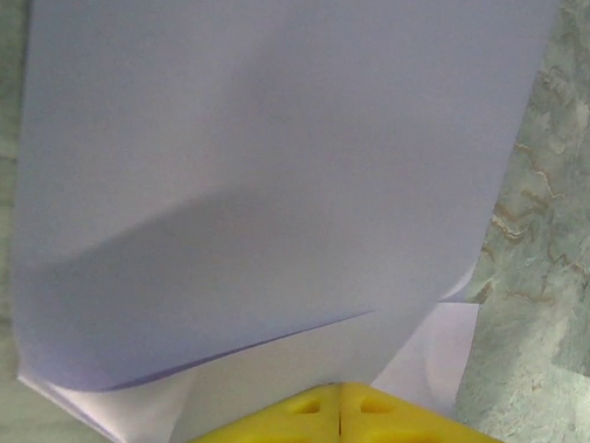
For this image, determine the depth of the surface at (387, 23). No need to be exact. 8 centimetres, roughly.
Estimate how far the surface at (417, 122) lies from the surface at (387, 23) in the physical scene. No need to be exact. Roughly 2 centimetres in a straight line.
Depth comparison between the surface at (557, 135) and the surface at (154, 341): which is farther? The surface at (557, 135) is deeper.
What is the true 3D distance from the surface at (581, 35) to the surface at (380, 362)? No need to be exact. roughly 11 centimetres
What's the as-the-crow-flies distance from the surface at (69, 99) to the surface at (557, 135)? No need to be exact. approx 13 centimetres
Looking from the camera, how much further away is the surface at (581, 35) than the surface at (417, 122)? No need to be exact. Around 4 centimetres deeper.
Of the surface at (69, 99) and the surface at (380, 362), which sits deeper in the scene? It's the surface at (380, 362).
